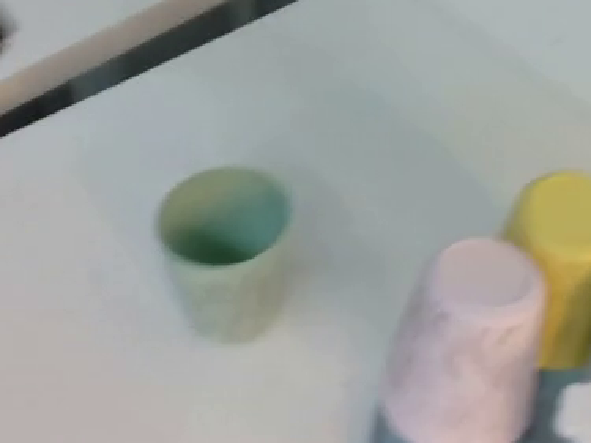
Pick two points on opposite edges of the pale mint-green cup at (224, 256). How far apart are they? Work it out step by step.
Actual size ≈ 10.8 cm
Opposite edges: (224, 167), (224, 341)
Size in pixels = 341 - 167 = 174 px
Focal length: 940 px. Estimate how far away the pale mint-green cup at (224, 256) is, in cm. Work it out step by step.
Depth = focal length * actual size / size in pixels = 940 * 10.8 / 174 = 58.3 cm
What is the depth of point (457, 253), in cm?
45.9
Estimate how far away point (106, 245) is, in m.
0.658
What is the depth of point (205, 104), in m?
0.774
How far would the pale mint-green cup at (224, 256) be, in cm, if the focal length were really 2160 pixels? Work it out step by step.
Depth = focal length * actual size / size in pixels = 2160 * 10.8 / 174 = 134.1 cm
